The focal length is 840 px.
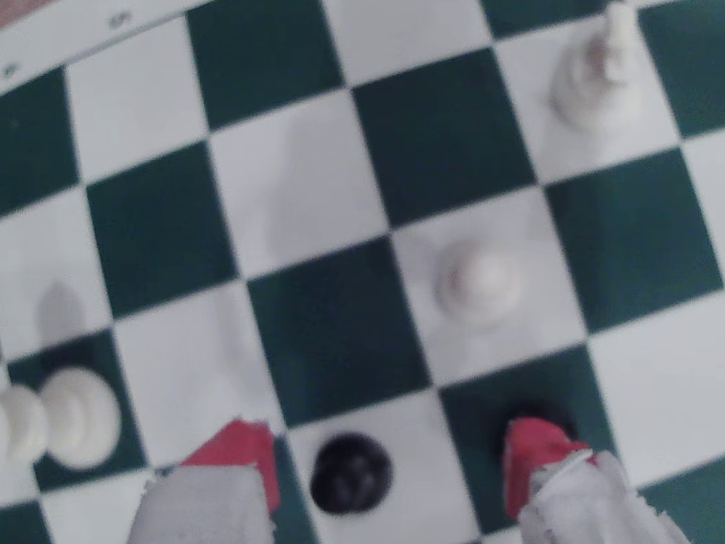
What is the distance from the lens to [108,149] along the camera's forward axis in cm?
20.7

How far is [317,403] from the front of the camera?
19.4 cm

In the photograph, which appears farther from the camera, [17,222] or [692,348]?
[17,222]

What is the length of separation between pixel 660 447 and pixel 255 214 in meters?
0.113

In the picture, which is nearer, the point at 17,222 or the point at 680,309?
the point at 680,309

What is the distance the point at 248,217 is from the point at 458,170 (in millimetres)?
52

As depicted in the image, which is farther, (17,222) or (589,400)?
(17,222)

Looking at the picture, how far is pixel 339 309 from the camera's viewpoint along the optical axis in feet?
0.641

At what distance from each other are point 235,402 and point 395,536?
0.050 m

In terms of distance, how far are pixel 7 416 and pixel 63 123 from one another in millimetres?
87

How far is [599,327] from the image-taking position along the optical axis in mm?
188

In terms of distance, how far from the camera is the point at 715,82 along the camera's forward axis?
190 mm

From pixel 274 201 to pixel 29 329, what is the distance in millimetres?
76

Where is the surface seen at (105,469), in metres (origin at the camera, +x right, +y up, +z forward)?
(-0.067, -0.051, 0.199)

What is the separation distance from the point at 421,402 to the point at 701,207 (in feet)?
0.271

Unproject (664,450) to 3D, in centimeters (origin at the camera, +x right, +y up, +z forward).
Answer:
(7.1, -4.3, 18.3)

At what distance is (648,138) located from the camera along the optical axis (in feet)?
0.626

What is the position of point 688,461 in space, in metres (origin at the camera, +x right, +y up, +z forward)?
(0.077, -0.046, 0.182)

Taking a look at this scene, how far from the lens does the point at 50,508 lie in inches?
7.85

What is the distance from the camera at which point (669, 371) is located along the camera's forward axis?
0.185 meters

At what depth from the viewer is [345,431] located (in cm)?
19.2
